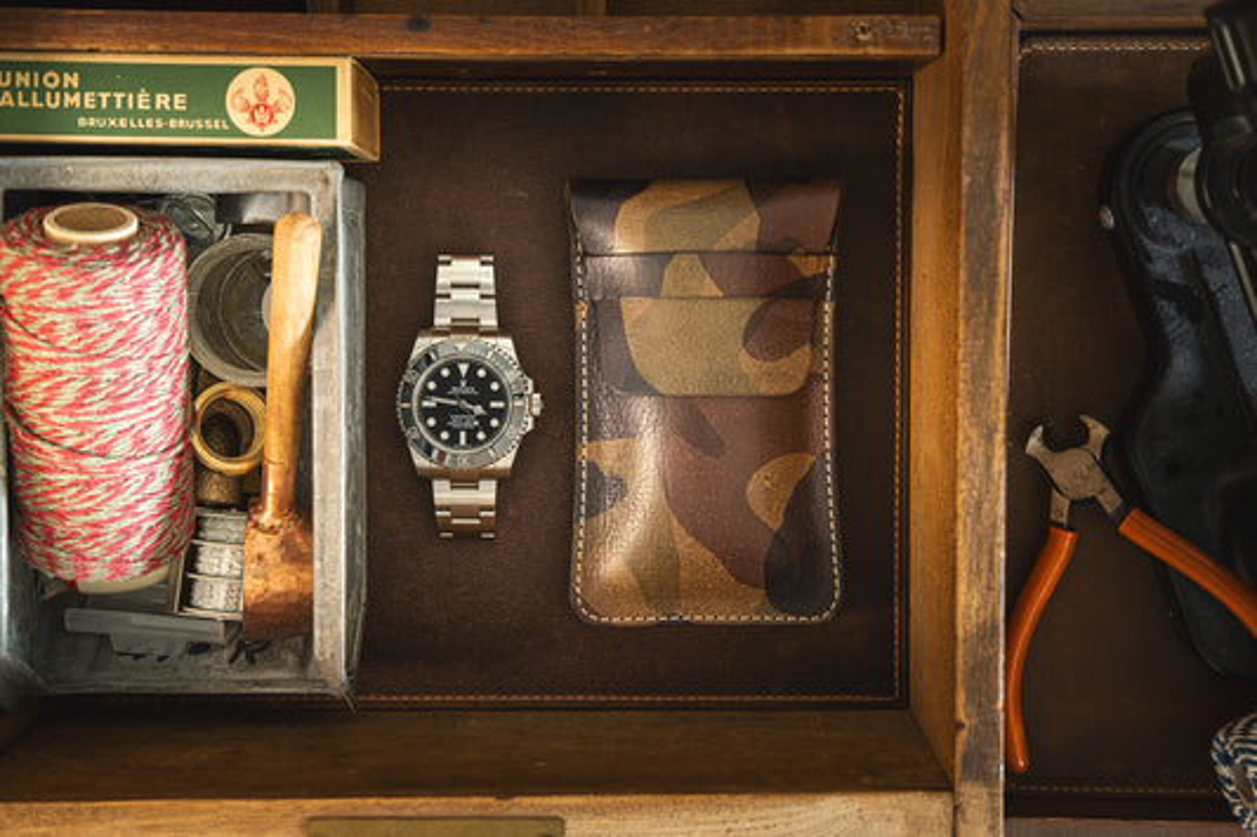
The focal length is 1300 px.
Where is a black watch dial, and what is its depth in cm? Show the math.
Location: (461, 404)
Opposite edges: (418, 383), (505, 425)
Span in the image = √((505 - 418)² + (425 - 383)²) = 97 px
Real span ≈ 3.1 cm
Distance = focal length × real span / span in the image = 1300 × 3.1 / 97 = 41.5 cm
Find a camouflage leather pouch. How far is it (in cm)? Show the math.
Location: (706, 401)
Opposite edges: (701, 185), (706, 623)
Span in the image = √((706 - 701)² + (623 - 185)²) = 438 px
Real span ≈ 13.9 cm
Distance = focal length × real span / span in the image = 1300 × 13.9 / 438 = 41.3 cm
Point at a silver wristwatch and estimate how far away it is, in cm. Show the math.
Location: (465, 399)
Opposite edges: (465, 258), (465, 534)
Span in the image = 534 - 258 = 276 px
Real span ≈ 8.7 cm
Distance = focal length × real span / span in the image = 1300 × 8.7 / 276 = 41.0 cm
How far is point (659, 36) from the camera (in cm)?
36.3
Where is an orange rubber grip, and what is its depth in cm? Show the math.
Location: (1027, 630)
Opposite edges: (1008, 767), (1053, 526)
Span in the image = √((1053 - 1008)² + (767 - 526)²) = 245 px
Real span ≈ 7.6 cm
Distance = focal length × real span / span in the image = 1300 × 7.6 / 245 = 40.3 cm
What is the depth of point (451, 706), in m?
0.421
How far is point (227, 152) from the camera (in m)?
0.378
